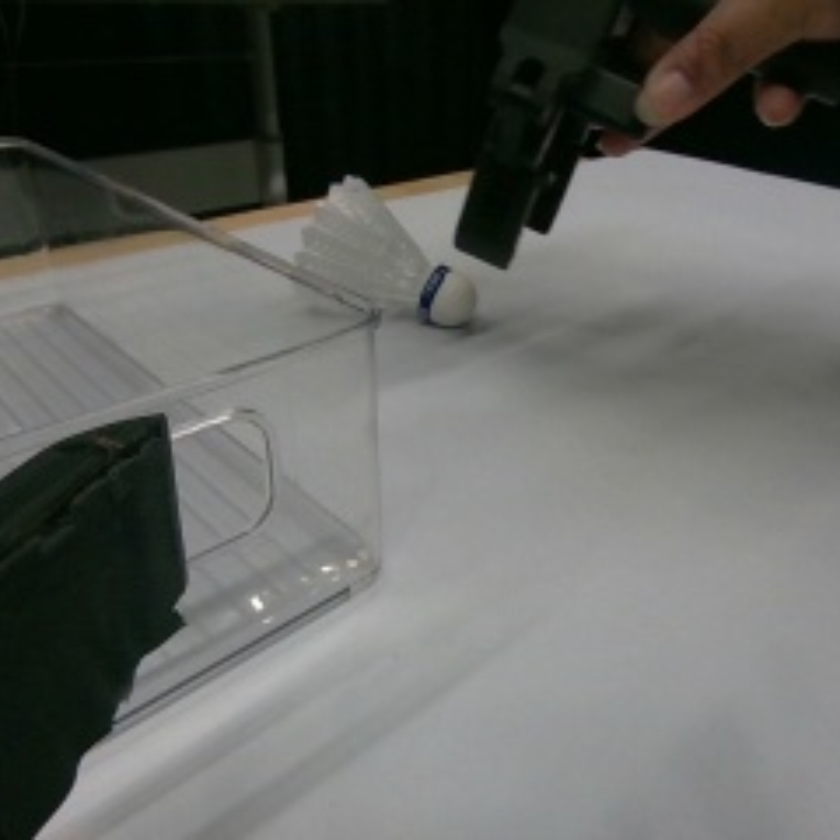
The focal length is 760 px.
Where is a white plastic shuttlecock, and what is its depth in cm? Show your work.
Position in the image: (362, 253)
Opposite edges: (311, 214), (475, 292)
Size in the image = √((475 - 311)² + (292 - 214)²) = 182 px
Real size ≈ 8.3 cm
Depth = focal length × real size / size in the image = 760 × 8.3 / 182 = 34.7 cm
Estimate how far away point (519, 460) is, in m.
0.27
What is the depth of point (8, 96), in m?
1.43
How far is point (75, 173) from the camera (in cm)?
28.4
